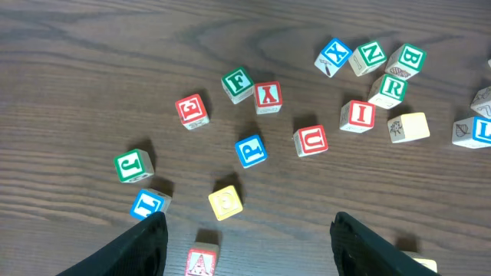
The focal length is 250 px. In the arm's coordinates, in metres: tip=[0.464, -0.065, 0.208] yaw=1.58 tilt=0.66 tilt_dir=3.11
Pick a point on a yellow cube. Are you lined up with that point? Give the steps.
Yellow cube: at (224, 198)
Spot straight below the gripper: (240, 202)
Offset right in the picture ≈ -0.018 m
Offset up in the picture ≈ 0.004 m
Picture right, in the arm's axes = (cos(yaw), sin(yaw)) = (cos(1.58), sin(1.58)) = (-0.009, 1.000)
Picture up, in the arm's axes = (-sin(yaw), cos(yaw)) = (-1.000, -0.009)
Move = offset right × picture right + offset up × picture up = -0.018 × (-0.009, 1.000) + 0.004 × (-1.000, -0.009) = (-0.004, -0.018) m
New position = tip + move = (0.464, -0.065) + (-0.004, -0.018) = (0.460, -0.083) m
Distance to move = √((-0.004)² + (-0.018)²) = 0.018 m
Lined up (within 0.02 m)? 0.018 < 0.02, so yes
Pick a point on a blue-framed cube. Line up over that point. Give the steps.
Blue-framed cube: at (249, 146)
Spot straight below the gripper: (240, 202)
Offset right in the picture ≈ 0.010 m
Offset up in the picture ≈ 0.062 m
Picture right, in the arm's axes = (cos(yaw), sin(yaw)) = (cos(1.58), sin(1.58)) = (-0.009, 1.000)
Picture up, in the arm's axes = (-sin(yaw), cos(yaw)) = (-1.000, -0.009)
Move = offset right × picture right + offset up × picture up = 0.010 × (-0.009, 1.000) + 0.062 × (-1.000, -0.009) = (-0.062, 0.009) m
New position = tip + move = (0.464, -0.065) + (-0.062, 0.009) = (0.402, -0.056) m
Distance to move = √((-0.062)² + 0.009²) = 0.063 m
Lined up before moving (within 0.02 m)? 0.063 ≥ 0.02, so no
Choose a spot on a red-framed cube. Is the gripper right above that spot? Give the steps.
Red-framed cube: at (189, 106)
Spot straight below the gripper: (240, 202)
Offset right in the picture ≈ -0.061 m
Offset up in the picture ≈ 0.109 m
Picture right, in the arm's axes = (cos(yaw), sin(yaw)) = (cos(1.58), sin(1.58)) = (-0.009, 1.000)
Picture up, in the arm's axes = (-sin(yaw), cos(yaw)) = (-1.000, -0.009)
Move = offset right × picture right + offset up × picture up = -0.061 × (-0.009, 1.000) + 0.109 × (-1.000, -0.009) = (-0.108, -0.062) m
New position = tip + move = (0.464, -0.065) + (-0.108, -0.062) = (0.356, -0.127) m
Distance to move = √((-0.108)² + (-0.062)²) = 0.125 m
Lined up (within 0.02 m)? 0.125 ≥ 0.02, so no
